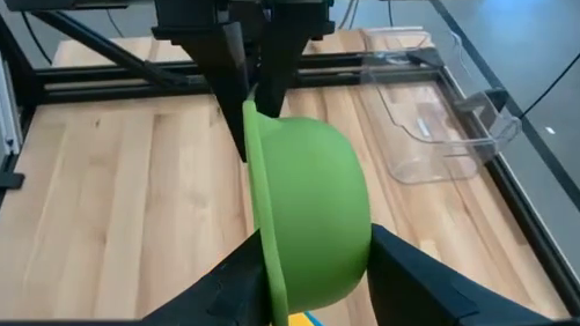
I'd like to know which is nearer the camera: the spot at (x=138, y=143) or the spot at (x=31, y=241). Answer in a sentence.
Of the spot at (x=31, y=241) and the spot at (x=138, y=143), the one nearer the lens is the spot at (x=31, y=241).
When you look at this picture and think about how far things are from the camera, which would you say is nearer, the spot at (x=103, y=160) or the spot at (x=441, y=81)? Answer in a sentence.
From the camera's viewpoint, the closer of the spot at (x=103, y=160) and the spot at (x=441, y=81) is the spot at (x=103, y=160).
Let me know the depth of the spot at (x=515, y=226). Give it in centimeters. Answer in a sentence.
The distance between the camera and the spot at (x=515, y=226) comes out to 54.0 centimetres.
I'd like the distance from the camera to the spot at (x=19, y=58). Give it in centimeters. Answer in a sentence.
The estimated depth of the spot at (x=19, y=58) from the camera is 57.8 centimetres.
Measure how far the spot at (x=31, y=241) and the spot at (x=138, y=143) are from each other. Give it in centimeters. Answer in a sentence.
As the crow flies, the spot at (x=31, y=241) to the spot at (x=138, y=143) is 19.9 centimetres.
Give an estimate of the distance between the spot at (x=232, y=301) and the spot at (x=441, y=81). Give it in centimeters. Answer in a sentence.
As the crow flies, the spot at (x=232, y=301) to the spot at (x=441, y=81) is 73.9 centimetres.
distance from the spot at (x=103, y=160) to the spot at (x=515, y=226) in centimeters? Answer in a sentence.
The segment joining the spot at (x=103, y=160) and the spot at (x=515, y=226) has a length of 61.9 centimetres.
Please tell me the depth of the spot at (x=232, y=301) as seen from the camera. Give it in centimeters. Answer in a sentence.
The camera is separated from the spot at (x=232, y=301) by 6.3 centimetres.
